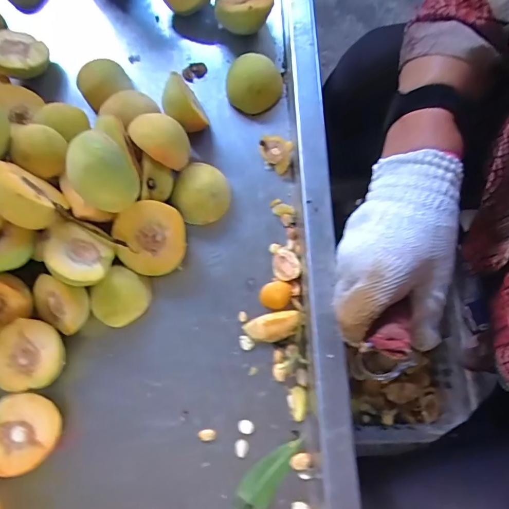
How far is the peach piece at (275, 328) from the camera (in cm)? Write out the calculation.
Edges: (244, 332), (302, 318)
True size: about 5.9 cm
Apparent size = sqrt((302 - 244)^2 + (332 - 318)^2) = 60 px
Focal length: about 400 px
Depth = focal length * true size / apparent size = 400 * 5.9 / 60 = 39.3 cm
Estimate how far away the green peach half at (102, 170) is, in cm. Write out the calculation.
Edges: (73, 138), (133, 202)
True size: about 7.8 cm
Apparent size = sqrt((133 - 73)^2 + (202 - 138)^2) = 88 px
Depth = focal length * true size / apparent size = 400 * 7.8 / 88 = 35.5 cm
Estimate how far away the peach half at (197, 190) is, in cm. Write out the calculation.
Edges: (200, 162), (200, 225)
True size: about 6.6 cm
Apparent size = 225 - 162 = 63 px
Depth = focal length * true size / apparent size = 400 * 6.6 / 63 = 41.9 cm
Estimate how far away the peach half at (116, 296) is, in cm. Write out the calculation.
Edges: (100, 321), (145, 278)
True size: about 6.2 cm
Apparent size = sqrt((145 - 100)^2 + (321 - 278)^2) = 62 px
Depth = focal length * true size / apparent size = 400 * 6.2 / 62 = 40.0 cm
